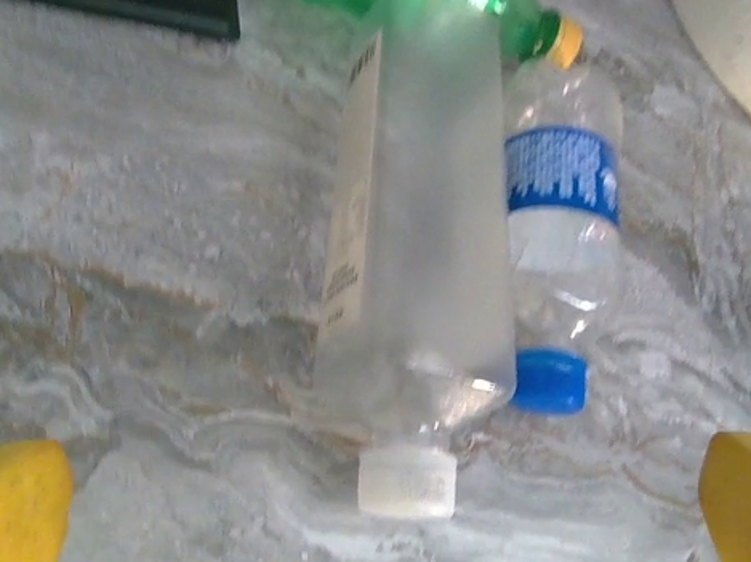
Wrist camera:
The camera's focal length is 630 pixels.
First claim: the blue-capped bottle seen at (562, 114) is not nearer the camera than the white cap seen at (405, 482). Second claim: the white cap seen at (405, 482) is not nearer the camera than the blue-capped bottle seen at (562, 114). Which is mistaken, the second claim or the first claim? the second claim
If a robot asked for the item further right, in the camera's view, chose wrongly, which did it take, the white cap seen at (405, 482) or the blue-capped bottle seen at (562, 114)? the white cap
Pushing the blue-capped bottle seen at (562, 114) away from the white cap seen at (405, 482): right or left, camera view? right
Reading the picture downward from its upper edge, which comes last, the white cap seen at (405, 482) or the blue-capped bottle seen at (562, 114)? the white cap
